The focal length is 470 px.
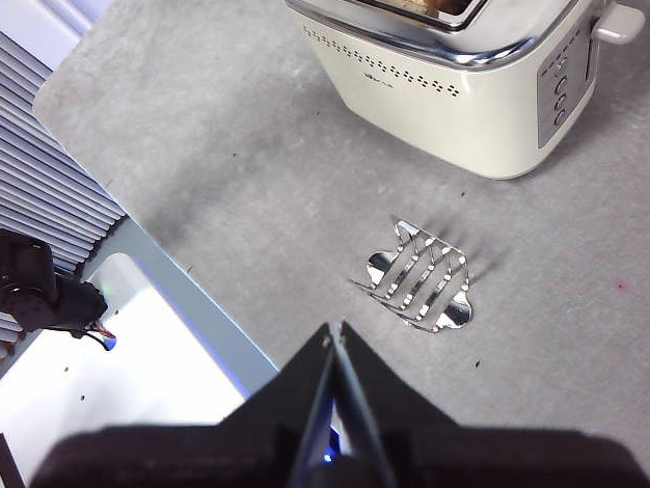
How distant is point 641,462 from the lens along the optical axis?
1.089ft

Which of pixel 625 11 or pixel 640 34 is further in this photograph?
pixel 640 34

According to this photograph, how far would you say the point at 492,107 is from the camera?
0.335 meters

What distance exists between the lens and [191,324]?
1.786ft

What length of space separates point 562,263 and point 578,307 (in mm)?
40

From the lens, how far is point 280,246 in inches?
20.60

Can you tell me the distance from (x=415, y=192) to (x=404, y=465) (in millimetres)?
436

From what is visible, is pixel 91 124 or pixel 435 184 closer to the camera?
pixel 435 184

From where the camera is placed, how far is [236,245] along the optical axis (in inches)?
21.56

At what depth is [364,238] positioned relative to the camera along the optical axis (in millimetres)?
485

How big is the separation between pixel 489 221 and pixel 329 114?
234 mm

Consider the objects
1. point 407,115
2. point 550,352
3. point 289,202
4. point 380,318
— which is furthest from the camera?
point 289,202

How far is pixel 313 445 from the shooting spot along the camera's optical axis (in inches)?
3.49

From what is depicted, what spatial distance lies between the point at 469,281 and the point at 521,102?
0.166 m

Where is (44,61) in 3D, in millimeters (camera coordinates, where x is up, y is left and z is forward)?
(464, 713, 1209)

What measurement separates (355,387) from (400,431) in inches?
1.12

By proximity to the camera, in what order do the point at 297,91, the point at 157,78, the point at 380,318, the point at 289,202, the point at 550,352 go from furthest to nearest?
the point at 157,78 → the point at 297,91 → the point at 289,202 → the point at 380,318 → the point at 550,352

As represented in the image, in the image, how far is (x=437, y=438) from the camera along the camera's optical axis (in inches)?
2.20

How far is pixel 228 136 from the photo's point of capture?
61.4cm

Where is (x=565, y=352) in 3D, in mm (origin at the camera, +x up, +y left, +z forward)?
(-88, -195, 377)

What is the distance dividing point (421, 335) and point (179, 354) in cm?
33.1

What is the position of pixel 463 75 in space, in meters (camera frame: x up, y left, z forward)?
(0.112, -0.092, 0.311)

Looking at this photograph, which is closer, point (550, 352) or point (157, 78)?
point (550, 352)
